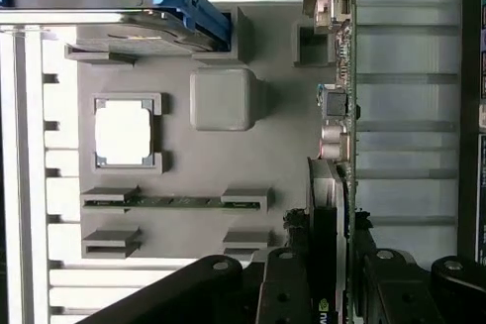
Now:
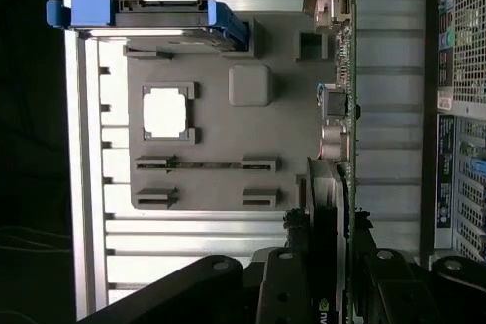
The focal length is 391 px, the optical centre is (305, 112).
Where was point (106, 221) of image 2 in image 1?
[50, 271]
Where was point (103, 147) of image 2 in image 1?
[48, 175]
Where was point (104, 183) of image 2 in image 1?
[48, 222]
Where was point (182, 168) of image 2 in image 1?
[145, 206]
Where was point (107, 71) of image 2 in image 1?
[55, 79]
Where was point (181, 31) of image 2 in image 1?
[117, 16]
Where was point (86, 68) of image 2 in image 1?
[26, 75]
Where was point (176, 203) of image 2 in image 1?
[139, 249]
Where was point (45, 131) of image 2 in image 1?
hidden
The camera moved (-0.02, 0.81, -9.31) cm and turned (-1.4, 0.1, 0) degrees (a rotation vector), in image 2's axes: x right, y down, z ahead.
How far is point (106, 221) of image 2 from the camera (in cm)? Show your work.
Match in image 1: (50, 271)
Lens distortion: small
Without the rotation = (50, 271) rotated by (1.4, -0.1, 0) degrees = (51, 260)
Parallax in x = 51 - 106 = -55 px
Pixels from centre = 51 - 305 = -254 px
Depth = (focal length * move right - pixels from centre * move ahead) / parallax = (391 * (-0.02) - (-254) * (-9.31)) / (-55) = (-7.82 - 2364.74) / (-55) = -2372.56 / (-55) = 43.1 cm
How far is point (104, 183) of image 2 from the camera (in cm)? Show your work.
Match in image 1: (48, 222)
Lens distortion: small
Without the rotation = (48, 222) rotated by (1.4, -0.1, 0) degrees = (49, 212)
Parallax in x = 49 - 104 = -55 px
Pixels from centre = 49 - 305 = -256 px
Depth = (focal length * move right - pixels from centre * move ahead) / parallax = (391 * (-0.02) - (-256) * (-9.31)) / (-55) = (-7.82 - 2383.36) / (-55) = -2391.18 / (-55) = 43.5 cm
